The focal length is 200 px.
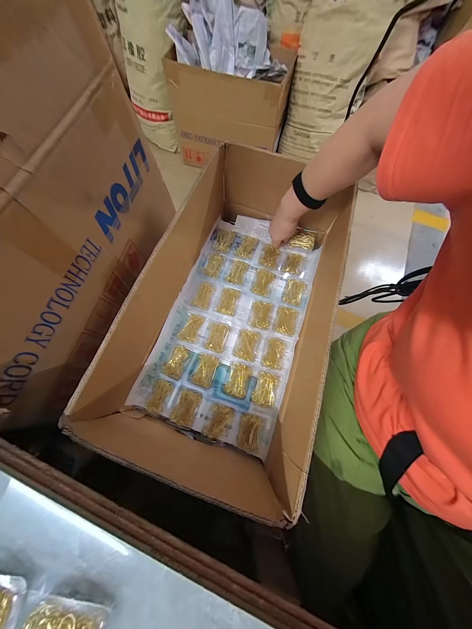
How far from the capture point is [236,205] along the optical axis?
0.583 meters

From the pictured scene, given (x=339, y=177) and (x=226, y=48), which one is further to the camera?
(x=226, y=48)

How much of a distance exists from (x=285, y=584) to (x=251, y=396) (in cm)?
27.2

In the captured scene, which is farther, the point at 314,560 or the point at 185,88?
the point at 185,88

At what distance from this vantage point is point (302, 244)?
0.570 metres

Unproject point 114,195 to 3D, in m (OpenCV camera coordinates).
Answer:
(-0.235, -0.230, 0.389)

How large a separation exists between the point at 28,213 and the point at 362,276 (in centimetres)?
141.7

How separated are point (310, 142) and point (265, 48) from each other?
55.5 centimetres

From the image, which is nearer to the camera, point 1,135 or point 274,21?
point 1,135

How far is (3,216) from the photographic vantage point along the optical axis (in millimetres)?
232

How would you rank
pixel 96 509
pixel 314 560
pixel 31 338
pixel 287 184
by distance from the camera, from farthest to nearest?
pixel 287 184 > pixel 314 560 > pixel 31 338 > pixel 96 509

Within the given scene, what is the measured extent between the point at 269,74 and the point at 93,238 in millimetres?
1354

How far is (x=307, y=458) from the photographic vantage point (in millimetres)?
256

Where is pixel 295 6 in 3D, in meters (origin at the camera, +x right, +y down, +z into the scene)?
(0.306, -1.585, 1.036)

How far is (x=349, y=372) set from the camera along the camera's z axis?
1.260ft

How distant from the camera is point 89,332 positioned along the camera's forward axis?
1.281 feet

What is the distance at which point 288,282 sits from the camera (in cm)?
54.7

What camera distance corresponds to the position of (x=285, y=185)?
19.34 inches

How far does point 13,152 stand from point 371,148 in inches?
17.07

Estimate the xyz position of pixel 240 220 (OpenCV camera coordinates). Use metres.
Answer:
(0.012, -0.282, 0.602)

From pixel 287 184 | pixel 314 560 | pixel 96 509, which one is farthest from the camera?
pixel 287 184

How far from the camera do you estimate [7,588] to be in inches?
6.08

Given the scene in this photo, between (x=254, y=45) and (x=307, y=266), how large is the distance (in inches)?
56.90
